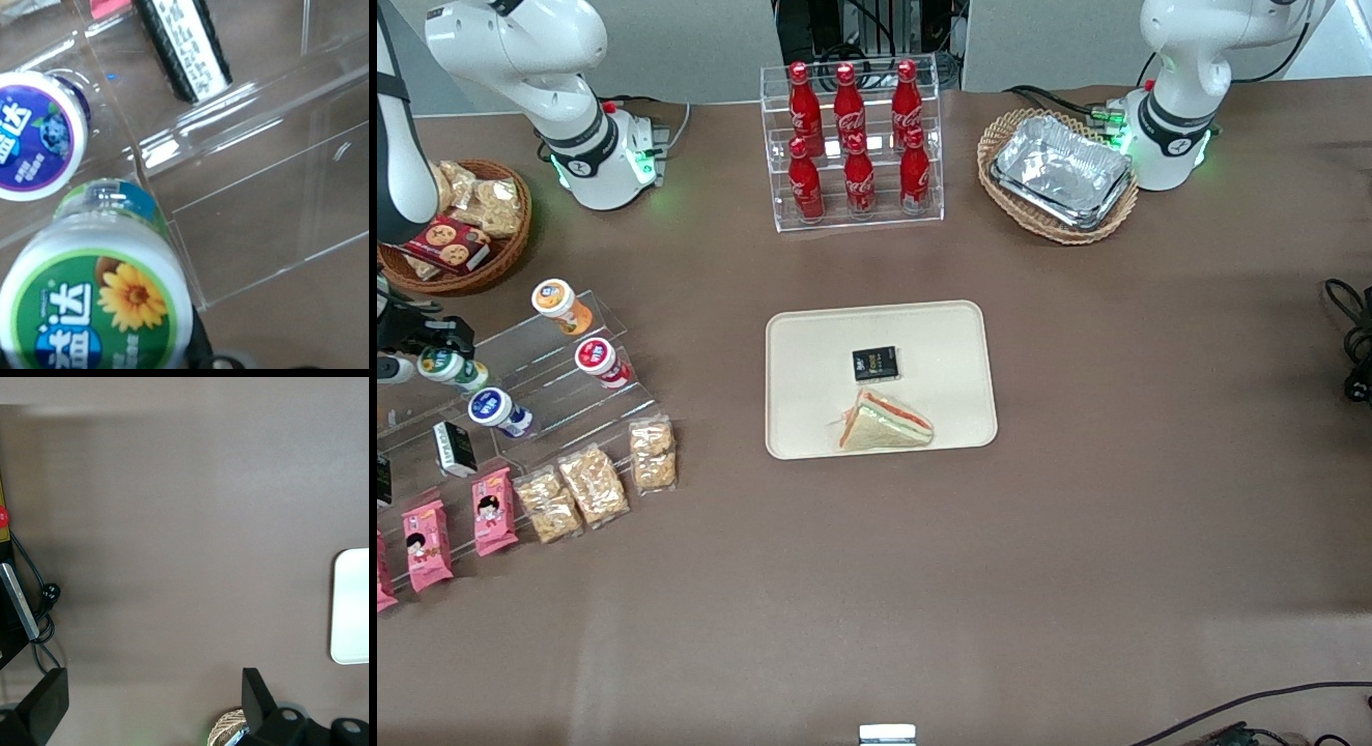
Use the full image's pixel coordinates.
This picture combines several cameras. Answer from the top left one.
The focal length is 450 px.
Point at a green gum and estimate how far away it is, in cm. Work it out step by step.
Position in the image: (93, 325)
Endpoints: (29, 242), (177, 364)
Apparent size = sqrt((177 - 29)^2 + (364 - 242)^2) = 192 px
Actual size ≈ 5.3 cm
Depth = focal length * actual size / apparent size = 450 * 5.3 / 192 = 12.4 cm
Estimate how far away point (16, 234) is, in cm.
37.2
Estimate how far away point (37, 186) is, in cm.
19.2
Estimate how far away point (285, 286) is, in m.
0.387
